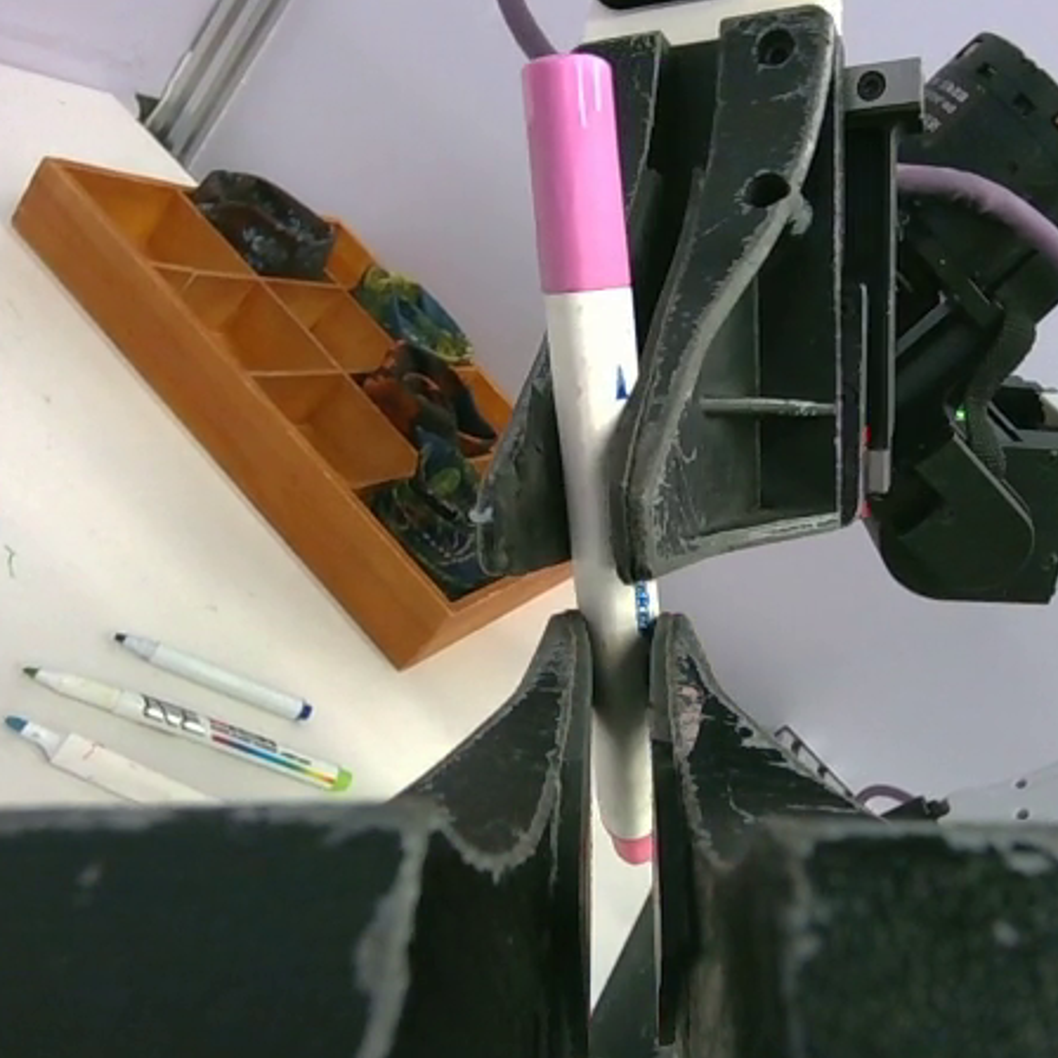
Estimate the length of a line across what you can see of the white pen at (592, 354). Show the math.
Physical span ~ 11.8 cm
Edge pixels: (565, 58), (640, 862)
Span in pixels = sqrt((640 - 565)**2 + (862 - 58)**2) = 807 px
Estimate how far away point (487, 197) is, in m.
0.732
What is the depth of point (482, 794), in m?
0.081
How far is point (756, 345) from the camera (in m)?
0.182
